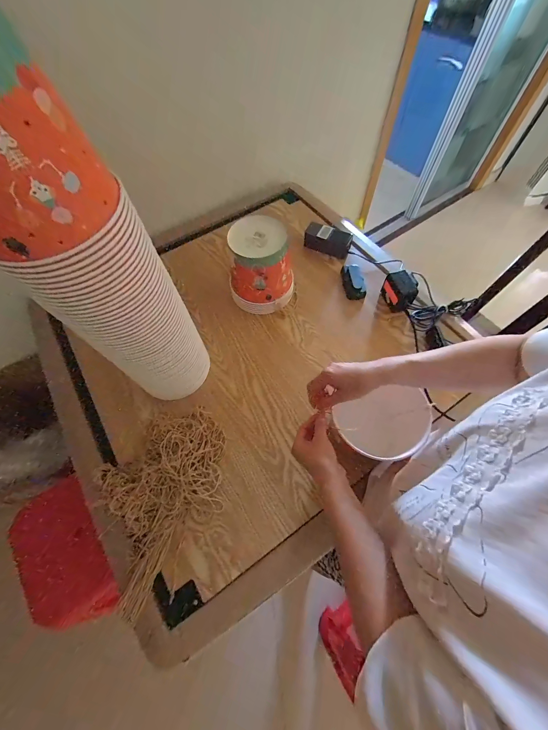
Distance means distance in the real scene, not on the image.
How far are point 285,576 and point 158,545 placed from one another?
0.23 m

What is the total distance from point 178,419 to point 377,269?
25.51 inches

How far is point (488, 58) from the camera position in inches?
60.17

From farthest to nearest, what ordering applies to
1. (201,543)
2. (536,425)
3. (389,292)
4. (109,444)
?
(389,292)
(109,444)
(201,543)
(536,425)

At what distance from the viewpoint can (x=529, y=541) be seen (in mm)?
192

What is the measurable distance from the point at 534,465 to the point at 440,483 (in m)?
0.10

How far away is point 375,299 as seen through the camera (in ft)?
2.42

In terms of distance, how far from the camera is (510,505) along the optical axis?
21.7 centimetres

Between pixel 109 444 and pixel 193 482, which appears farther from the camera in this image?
pixel 109 444

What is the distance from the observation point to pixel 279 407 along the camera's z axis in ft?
2.04

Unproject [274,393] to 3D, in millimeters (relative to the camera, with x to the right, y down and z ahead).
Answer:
(1, 64, 634)

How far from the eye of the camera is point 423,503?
0.30 m

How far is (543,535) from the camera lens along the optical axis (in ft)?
0.62

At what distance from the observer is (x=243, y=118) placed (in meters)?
0.88

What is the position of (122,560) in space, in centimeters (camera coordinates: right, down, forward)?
(-26.6, 34.3, 49.1)

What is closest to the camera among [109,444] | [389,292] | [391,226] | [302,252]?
[109,444]

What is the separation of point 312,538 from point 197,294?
618 mm

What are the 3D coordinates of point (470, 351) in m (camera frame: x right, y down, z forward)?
(0.285, -0.020, 0.407)

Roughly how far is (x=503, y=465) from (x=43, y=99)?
19.41 inches

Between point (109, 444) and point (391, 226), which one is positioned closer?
point (109, 444)

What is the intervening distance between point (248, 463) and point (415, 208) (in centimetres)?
241.6

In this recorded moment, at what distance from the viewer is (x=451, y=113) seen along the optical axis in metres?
1.93
